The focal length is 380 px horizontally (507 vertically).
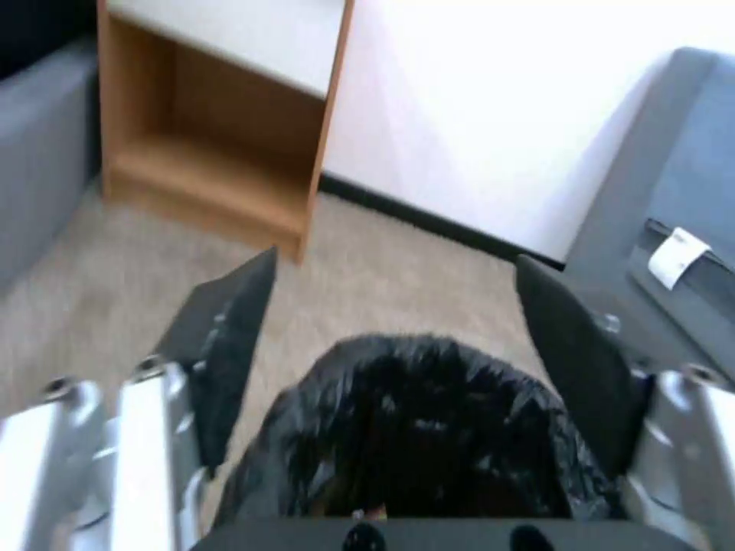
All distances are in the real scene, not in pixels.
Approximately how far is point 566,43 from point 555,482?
38.22 inches

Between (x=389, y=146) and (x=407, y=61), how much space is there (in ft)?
0.562

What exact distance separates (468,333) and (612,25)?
714 mm

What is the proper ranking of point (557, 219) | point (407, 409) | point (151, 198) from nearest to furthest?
point (407, 409) → point (151, 198) → point (557, 219)

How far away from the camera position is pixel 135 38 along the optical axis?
2.294ft

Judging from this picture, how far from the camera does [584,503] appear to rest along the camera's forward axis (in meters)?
0.269

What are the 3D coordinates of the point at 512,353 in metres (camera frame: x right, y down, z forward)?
(0.335, 0.141, 0.866)

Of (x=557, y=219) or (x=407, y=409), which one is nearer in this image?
(x=407, y=409)

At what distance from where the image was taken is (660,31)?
971 millimetres

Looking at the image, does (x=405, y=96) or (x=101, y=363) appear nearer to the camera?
(x=101, y=363)

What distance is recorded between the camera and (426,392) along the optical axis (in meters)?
0.302

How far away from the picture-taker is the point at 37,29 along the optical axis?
0.562 metres

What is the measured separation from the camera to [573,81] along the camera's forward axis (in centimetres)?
100.8

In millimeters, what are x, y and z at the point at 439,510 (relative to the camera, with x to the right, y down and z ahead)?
(65, 163, 339)

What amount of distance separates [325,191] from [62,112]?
0.612 metres

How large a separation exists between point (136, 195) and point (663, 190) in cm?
122.7

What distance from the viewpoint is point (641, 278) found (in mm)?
881

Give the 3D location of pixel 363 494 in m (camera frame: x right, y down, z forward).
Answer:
(-0.004, 0.145, 0.324)

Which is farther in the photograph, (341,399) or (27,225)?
(27,225)

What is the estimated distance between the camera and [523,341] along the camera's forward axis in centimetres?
91.1

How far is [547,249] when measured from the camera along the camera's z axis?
1.200 metres

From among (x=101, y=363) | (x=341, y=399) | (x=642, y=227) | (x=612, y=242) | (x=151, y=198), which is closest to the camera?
(x=341, y=399)

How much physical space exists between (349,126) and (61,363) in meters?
0.751
